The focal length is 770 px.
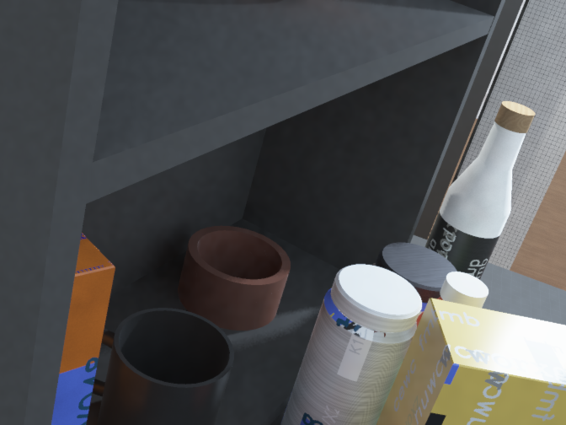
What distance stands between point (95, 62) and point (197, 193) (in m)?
0.496

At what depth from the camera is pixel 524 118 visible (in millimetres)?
669

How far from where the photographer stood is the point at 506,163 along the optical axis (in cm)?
68.8

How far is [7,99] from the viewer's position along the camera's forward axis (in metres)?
0.228

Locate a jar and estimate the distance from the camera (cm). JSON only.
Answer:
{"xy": [355, 348], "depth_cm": 50.8}

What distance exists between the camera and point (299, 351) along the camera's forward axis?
2.157ft

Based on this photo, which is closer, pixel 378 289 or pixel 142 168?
pixel 142 168

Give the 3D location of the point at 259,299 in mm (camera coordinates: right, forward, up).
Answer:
(-19, 651, -73)

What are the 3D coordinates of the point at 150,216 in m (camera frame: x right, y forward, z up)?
(-0.113, 0.656, -0.003)

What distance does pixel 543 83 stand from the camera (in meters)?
2.171

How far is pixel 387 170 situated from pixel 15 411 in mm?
511

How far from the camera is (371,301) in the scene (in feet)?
1.662

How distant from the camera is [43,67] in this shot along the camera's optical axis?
0.712 feet

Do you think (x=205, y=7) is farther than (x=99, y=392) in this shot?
No

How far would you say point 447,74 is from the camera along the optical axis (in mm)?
678

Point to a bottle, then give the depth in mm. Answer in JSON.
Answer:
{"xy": [481, 196], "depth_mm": 695}

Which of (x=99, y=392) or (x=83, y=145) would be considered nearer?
(x=83, y=145)

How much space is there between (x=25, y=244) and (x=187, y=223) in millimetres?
480

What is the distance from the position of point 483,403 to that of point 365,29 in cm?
23.7

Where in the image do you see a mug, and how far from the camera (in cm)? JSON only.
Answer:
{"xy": [168, 359], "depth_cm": 55.5}
